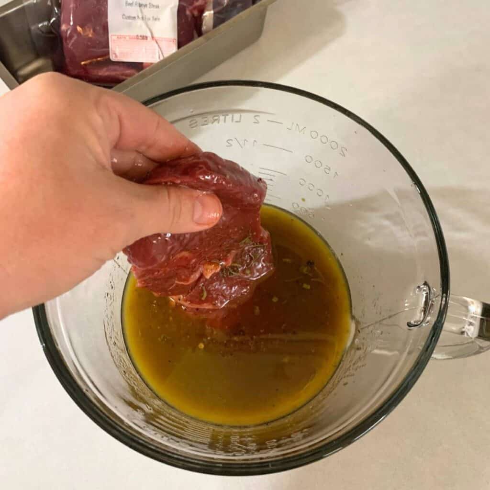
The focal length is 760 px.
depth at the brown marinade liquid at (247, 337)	0.468 meters
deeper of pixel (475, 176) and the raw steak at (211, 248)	pixel (475, 176)
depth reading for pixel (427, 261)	0.411 meters
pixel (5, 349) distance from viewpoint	0.464 meters
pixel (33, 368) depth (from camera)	0.460 meters
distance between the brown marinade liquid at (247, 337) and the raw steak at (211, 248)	0.076 meters
